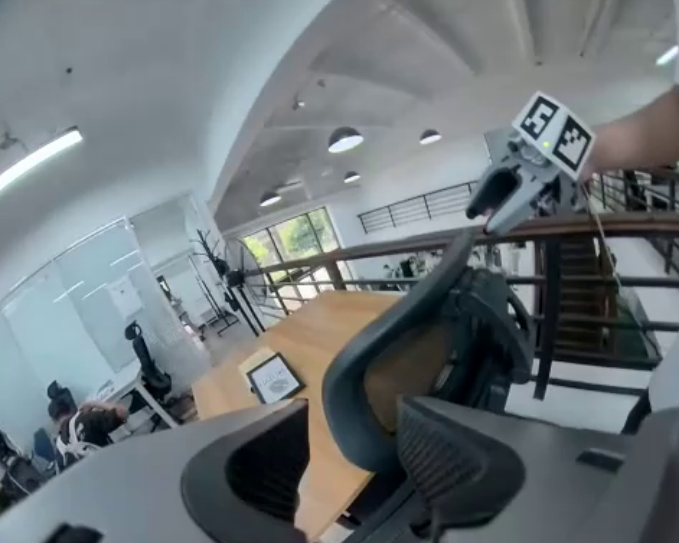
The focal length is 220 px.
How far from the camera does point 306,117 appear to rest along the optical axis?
162.95 inches

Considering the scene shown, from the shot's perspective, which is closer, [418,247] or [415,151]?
[418,247]

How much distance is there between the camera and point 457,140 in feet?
16.503

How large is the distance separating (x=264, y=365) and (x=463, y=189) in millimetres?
6685

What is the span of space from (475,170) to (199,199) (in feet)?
20.680

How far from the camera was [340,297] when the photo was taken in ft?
4.285

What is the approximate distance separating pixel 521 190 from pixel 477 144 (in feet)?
21.394

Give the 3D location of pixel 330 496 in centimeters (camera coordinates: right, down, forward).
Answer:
(-2.5, 45.5, 30.7)

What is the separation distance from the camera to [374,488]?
310 millimetres

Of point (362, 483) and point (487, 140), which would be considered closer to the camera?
point (362, 483)

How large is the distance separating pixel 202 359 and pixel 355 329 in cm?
290.0

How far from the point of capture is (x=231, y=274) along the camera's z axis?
2.135 metres

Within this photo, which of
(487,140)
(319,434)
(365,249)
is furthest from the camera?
(487,140)

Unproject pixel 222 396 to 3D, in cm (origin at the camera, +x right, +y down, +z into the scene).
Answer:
(-50.3, 51.6, 77.0)

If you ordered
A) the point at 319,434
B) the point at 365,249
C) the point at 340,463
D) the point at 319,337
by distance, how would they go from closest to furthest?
the point at 340,463, the point at 319,434, the point at 319,337, the point at 365,249

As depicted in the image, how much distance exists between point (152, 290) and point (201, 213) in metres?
1.209

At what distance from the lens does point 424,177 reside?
6.125m

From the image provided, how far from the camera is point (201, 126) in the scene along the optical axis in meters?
2.063

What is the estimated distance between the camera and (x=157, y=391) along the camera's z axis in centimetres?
172.2

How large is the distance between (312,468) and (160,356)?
3.063 metres

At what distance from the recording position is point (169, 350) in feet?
7.862

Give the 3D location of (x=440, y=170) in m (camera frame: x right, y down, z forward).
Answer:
(2.857, -2.984, 5.718)

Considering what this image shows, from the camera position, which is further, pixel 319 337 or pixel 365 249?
pixel 365 249
